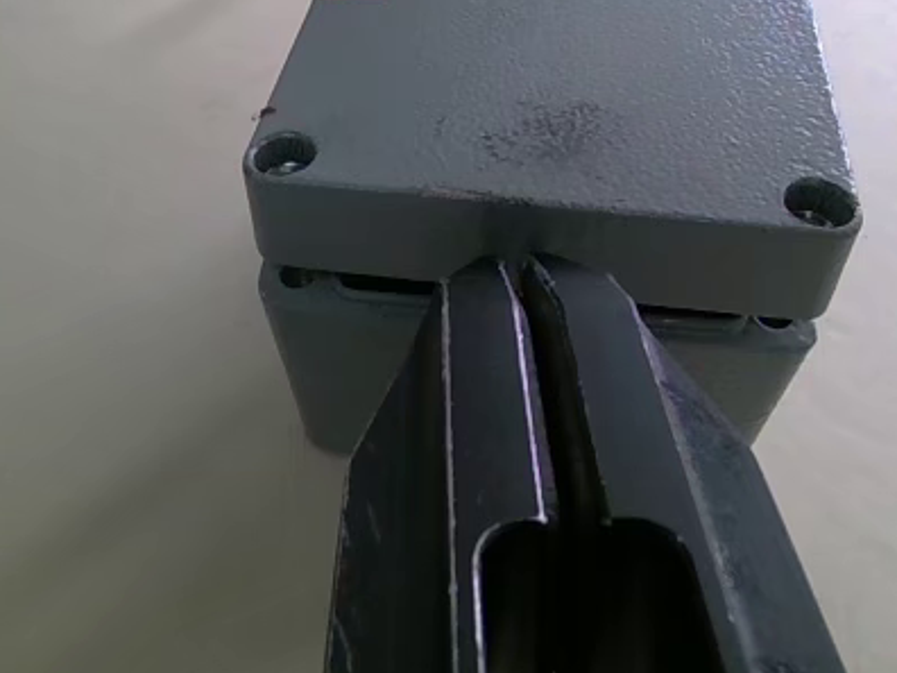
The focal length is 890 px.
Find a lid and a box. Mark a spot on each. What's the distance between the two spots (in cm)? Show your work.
Lid: pixel (553, 62), depth ≈ 11.1 cm
Box: pixel (320, 361), depth ≈ 11.6 cm
Gap in the image plane ≈ 4.9 cm
Depth gap = 11.6 − 11.1 = 0.5 cm
Straight-line distance = √(gap in the image plane² + depth gap²) = √(4.9² + 0.5²) = 4.9 cm
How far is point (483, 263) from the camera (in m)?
0.096
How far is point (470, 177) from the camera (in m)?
0.096
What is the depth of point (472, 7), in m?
0.119
